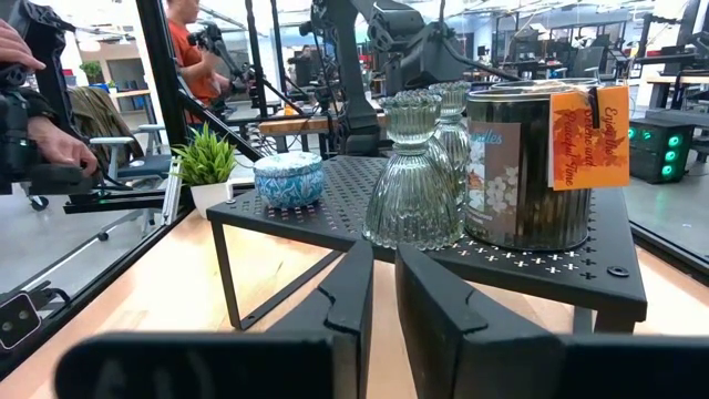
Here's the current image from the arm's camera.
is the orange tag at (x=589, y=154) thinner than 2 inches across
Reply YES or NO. YES
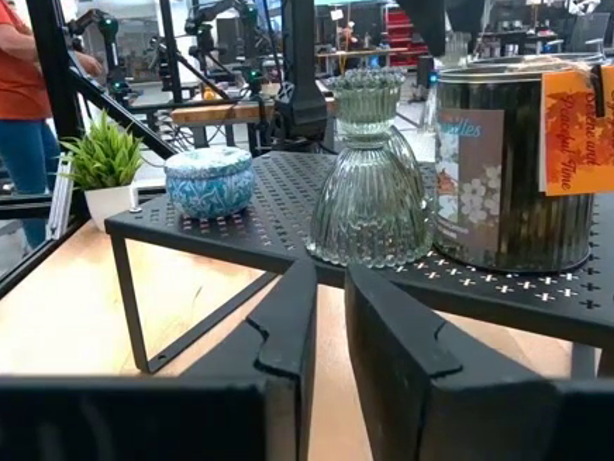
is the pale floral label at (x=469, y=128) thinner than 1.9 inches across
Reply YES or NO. YES
